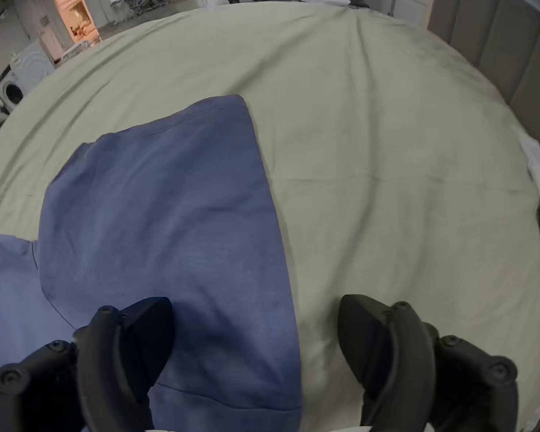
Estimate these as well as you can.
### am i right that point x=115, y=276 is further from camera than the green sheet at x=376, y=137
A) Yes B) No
B

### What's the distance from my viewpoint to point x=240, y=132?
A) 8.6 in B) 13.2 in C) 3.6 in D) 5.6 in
D

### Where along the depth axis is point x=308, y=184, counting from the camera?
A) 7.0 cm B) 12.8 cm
B

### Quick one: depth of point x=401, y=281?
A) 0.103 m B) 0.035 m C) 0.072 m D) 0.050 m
A

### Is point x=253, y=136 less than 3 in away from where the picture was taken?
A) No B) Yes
A

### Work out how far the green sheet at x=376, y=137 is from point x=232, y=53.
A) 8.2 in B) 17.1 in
A

